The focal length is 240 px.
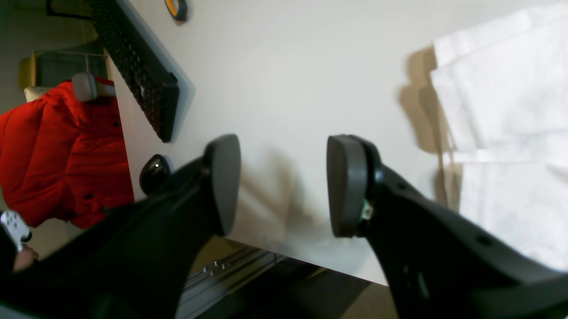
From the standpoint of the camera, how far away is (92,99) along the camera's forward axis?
789 mm

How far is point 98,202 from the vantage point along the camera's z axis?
95.0 cm

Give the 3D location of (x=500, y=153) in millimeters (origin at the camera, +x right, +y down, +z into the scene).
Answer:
(134, -5, 151)

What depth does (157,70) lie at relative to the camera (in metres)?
0.391

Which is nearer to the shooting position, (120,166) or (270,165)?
(270,165)

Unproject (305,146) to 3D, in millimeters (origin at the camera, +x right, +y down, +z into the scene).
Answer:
(18, -16, 255)

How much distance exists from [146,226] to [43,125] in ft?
3.893

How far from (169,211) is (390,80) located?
0.607 ft

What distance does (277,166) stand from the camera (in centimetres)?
28.5

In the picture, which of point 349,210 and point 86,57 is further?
point 86,57

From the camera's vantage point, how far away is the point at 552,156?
13.7 cm

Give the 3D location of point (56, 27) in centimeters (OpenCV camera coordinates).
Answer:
(-223.2, -129.6, 226.0)

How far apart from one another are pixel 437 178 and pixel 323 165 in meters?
0.100

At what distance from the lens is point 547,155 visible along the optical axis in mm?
138

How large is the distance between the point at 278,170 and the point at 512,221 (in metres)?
0.207

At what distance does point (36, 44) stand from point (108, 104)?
2.299 metres

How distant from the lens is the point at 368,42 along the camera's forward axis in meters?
0.198

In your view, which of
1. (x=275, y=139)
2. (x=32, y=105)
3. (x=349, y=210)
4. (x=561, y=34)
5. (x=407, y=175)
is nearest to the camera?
(x=349, y=210)

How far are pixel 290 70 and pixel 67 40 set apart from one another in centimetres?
320.7

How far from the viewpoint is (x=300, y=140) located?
0.258 meters

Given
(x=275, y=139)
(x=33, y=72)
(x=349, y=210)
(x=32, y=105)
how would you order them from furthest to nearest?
(x=33, y=72) → (x=32, y=105) → (x=275, y=139) → (x=349, y=210)

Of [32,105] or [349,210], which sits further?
[32,105]

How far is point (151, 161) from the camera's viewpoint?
479 mm
